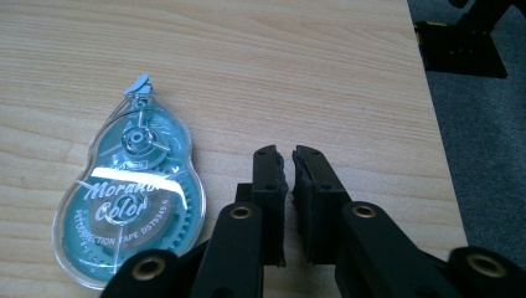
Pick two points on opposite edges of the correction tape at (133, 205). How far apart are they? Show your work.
Physical span ≈ 5.2 cm
Edge pixels: (86, 165), (201, 226)
Apparent span = √((201 - 86)² + (226 - 165)²) = 130 px
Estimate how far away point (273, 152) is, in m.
0.094
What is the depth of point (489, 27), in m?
1.129
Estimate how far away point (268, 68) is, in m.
0.157
